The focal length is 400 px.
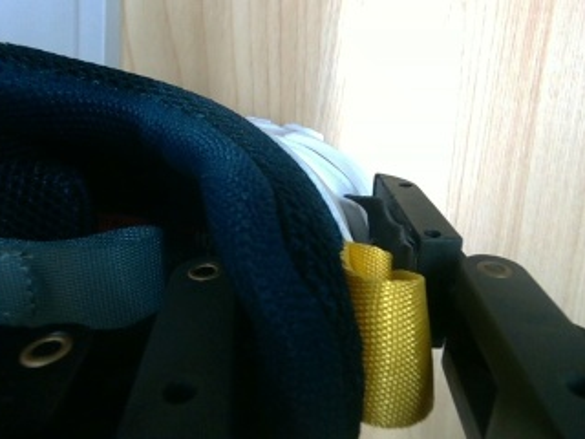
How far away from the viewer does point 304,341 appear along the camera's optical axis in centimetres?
6.7

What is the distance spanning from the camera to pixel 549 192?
161 mm

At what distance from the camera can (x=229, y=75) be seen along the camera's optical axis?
0.500 ft

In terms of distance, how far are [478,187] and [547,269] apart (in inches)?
1.86

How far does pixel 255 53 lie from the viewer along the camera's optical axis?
15.2 centimetres

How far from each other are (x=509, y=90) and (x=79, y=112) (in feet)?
0.503

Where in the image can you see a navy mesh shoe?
(52, 154)

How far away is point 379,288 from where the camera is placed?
73 millimetres

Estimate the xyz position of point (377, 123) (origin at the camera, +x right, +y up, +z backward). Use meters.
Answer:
(0.034, 0.038, -0.156)

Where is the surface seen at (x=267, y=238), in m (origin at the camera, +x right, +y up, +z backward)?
(-0.004, -0.003, -0.071)

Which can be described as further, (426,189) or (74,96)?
(426,189)

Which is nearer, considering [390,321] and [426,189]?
[390,321]

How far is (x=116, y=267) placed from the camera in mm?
87

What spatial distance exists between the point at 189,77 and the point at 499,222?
0.450 feet

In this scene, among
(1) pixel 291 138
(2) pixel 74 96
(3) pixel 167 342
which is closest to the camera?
(3) pixel 167 342

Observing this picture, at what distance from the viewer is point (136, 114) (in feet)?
0.280

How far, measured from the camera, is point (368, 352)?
0.237 feet
